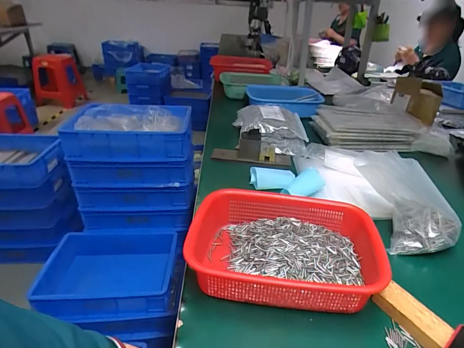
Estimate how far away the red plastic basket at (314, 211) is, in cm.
50.3
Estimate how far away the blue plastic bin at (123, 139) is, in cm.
118.1
